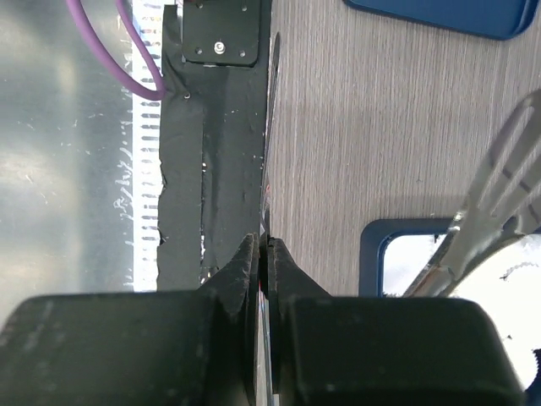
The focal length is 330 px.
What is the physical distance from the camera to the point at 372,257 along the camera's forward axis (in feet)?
0.987

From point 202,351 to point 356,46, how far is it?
333 mm

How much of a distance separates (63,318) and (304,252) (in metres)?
0.307

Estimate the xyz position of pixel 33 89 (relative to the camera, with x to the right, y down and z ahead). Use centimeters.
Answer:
(-22.5, -10.7, 31.0)

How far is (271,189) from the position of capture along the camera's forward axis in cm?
33.0

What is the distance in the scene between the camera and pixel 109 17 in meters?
0.303

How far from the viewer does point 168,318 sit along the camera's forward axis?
4.1 cm

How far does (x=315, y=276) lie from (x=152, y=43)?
0.276 metres

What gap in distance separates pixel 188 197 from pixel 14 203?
0.566 ft

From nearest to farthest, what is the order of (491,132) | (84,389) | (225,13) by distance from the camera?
1. (84,389)
2. (225,13)
3. (491,132)

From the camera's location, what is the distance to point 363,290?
0.330m

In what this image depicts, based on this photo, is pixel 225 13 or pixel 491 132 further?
pixel 491 132

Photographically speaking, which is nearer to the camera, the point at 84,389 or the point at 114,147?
the point at 84,389

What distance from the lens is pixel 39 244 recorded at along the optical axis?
331 millimetres

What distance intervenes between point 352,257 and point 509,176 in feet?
0.586

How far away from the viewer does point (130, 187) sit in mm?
325

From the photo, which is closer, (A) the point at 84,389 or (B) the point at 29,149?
(A) the point at 84,389

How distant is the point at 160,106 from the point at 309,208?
0.176 metres

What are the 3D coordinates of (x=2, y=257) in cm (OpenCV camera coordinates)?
(-27.2, 5.6, 33.2)

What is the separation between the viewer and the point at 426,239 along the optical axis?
318mm

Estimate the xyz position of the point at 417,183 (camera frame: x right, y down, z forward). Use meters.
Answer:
(0.146, -0.020, 0.332)

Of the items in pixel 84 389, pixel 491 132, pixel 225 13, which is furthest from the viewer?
pixel 491 132

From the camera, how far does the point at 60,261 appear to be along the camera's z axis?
0.334 meters
